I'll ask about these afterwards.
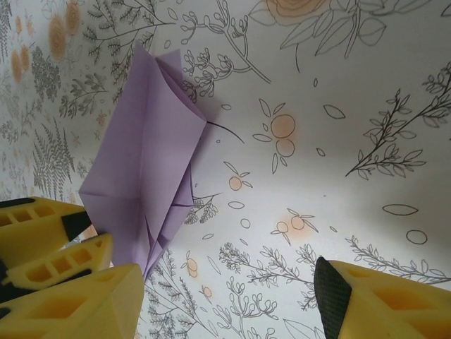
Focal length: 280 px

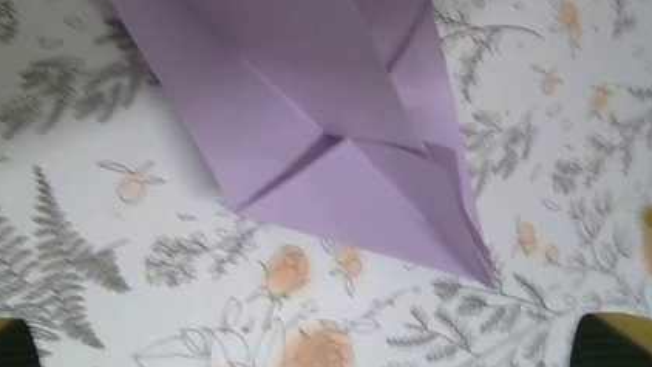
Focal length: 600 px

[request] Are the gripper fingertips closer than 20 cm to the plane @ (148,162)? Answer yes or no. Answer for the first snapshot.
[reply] Yes
